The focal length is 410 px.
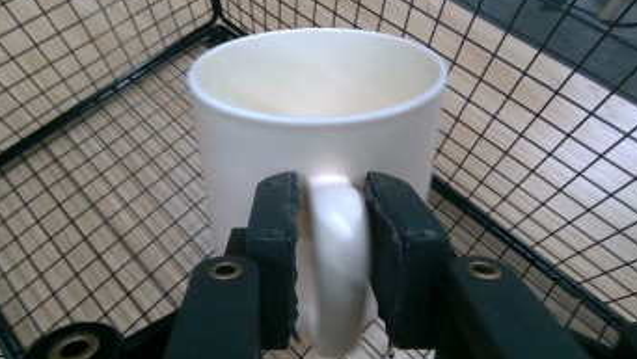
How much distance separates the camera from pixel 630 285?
204 mm

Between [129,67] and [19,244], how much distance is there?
12.8cm

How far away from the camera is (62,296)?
0.612 feet

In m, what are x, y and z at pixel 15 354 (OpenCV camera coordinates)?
(-0.136, 0.078, 0.172)

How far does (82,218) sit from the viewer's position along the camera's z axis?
8.10 inches

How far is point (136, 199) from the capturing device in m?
0.212

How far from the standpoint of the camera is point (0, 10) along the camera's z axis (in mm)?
286

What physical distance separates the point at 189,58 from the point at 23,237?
144 millimetres

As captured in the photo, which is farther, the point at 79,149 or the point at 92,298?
the point at 79,149

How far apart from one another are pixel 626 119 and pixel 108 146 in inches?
12.20

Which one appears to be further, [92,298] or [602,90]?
[602,90]

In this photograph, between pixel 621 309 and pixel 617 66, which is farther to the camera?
pixel 617 66

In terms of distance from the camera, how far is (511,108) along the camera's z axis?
0.255m

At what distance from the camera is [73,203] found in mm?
210

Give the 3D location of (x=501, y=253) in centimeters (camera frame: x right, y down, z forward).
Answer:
(9.1, 3.7, 20.7)

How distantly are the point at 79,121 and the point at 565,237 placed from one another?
0.280 meters

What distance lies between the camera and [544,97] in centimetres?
25.9

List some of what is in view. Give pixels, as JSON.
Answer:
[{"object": "black wire basket", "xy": [43, 127]}]
